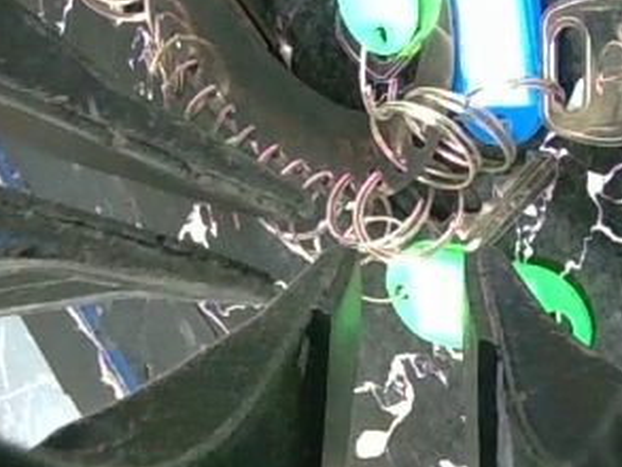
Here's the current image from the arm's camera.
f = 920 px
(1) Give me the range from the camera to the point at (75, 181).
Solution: 332 mm
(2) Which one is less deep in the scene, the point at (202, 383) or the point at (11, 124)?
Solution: the point at (202, 383)
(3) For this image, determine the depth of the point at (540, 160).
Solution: 163 mm
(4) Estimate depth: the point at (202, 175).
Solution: 157 mm
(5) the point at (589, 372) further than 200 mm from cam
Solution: no
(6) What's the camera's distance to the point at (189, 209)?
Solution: 271 mm
